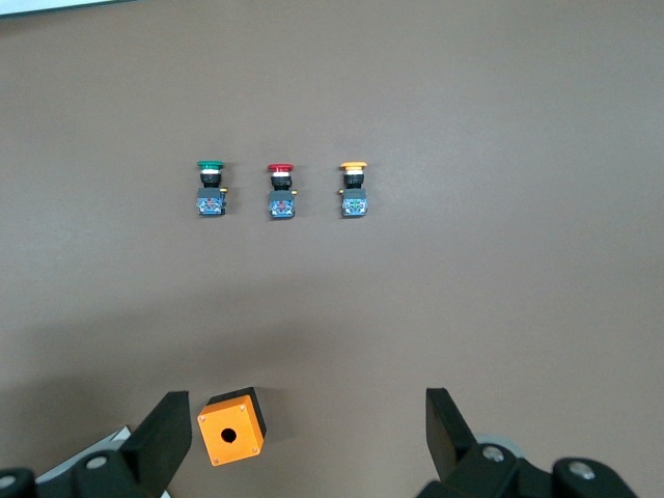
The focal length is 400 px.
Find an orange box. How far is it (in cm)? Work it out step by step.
Position in the image: (231, 422)
Opposite edges: (202, 435), (262, 418)
Apparent size = sqrt((262 - 202)^2 + (435 - 418)^2) = 62 px
True size ≈ 8.9 cm
Depth = focal length * true size / apparent size = 400 * 8.9 / 62 = 57.4 cm
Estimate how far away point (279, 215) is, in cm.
58.6
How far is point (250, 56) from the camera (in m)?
0.593
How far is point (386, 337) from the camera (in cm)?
62.5
